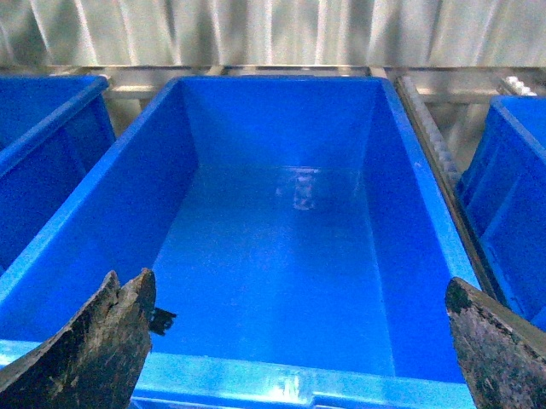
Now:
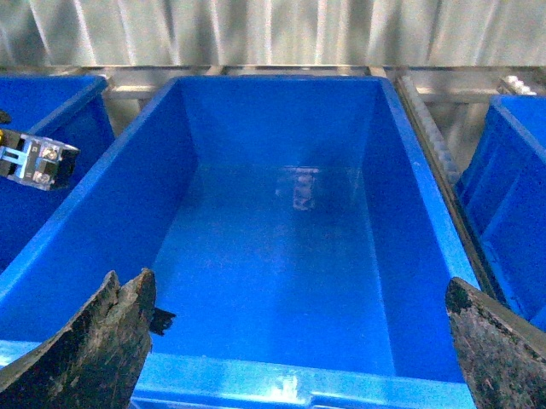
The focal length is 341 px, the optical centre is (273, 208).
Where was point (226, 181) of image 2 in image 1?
[227, 181]
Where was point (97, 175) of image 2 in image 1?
[99, 175]
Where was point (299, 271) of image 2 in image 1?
[300, 271]
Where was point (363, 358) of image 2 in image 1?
[364, 358]
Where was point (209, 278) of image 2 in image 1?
[210, 278]
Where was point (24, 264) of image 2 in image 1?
[26, 264]
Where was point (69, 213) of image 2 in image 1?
[71, 213]
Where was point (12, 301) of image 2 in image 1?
[14, 300]
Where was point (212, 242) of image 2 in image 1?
[213, 242]
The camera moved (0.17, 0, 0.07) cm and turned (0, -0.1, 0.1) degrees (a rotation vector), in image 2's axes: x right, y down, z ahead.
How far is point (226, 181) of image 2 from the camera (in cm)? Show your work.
In image 1: (227, 181)
Lens distortion: small
Corrected for the turn = (227, 181) rotated by (0, 0.1, -0.1) degrees = (228, 181)
Parallax in x = 228 - 226 = 2 px, too small to triangulate
Estimated depth ≈ 64.5 cm
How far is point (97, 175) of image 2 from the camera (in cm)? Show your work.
In image 1: (99, 175)
Lens distortion: small
Corrected for the turn = (99, 175) rotated by (0, 0.1, -0.1) degrees = (100, 175)
Parallax in x = 100 - 97 = 3 px, too small to triangulate
Estimated depth ≈ 35.7 cm
